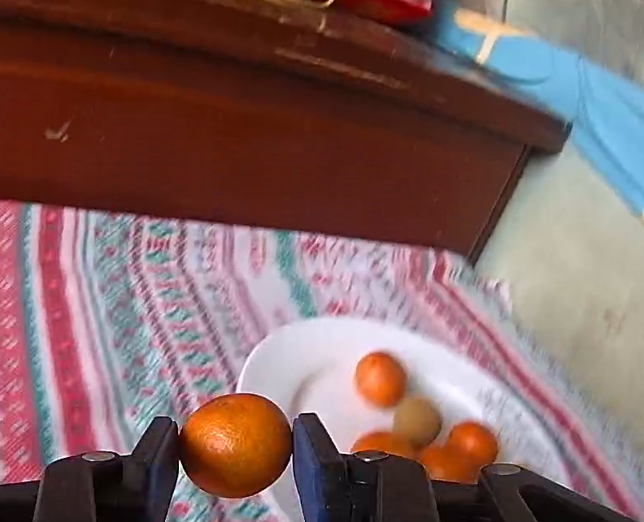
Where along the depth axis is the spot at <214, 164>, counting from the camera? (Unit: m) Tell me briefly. The spot at <214, 164> appears at a camera distance of 0.383 m.
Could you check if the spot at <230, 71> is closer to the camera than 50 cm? yes
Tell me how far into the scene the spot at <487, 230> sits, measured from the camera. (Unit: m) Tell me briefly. The spot at <487, 230> is at a depth of 0.547 m.
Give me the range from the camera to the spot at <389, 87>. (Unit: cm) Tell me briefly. The distance between the lens and the spot at <389, 87> is 38.7 cm.
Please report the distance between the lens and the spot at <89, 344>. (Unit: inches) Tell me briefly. Measured from the camera, the spot at <89, 344> is 11.4 in away.
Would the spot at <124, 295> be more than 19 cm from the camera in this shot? yes
